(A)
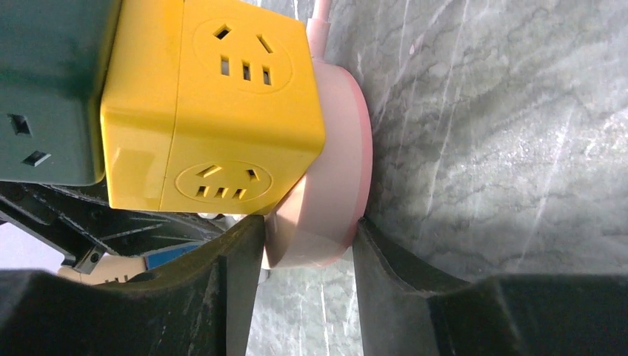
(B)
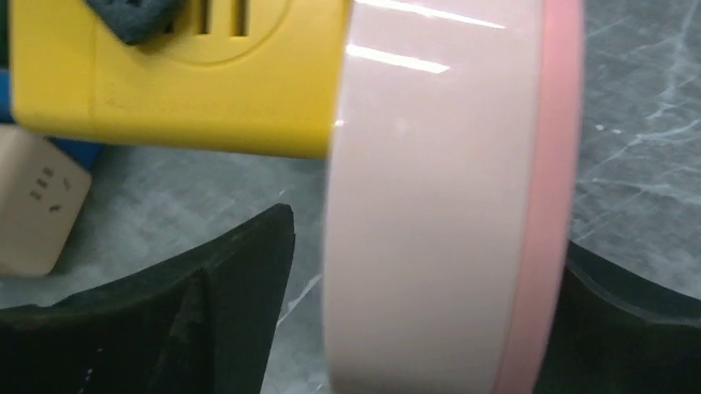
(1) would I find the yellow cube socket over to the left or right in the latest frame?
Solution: Left
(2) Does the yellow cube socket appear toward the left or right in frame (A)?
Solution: Left
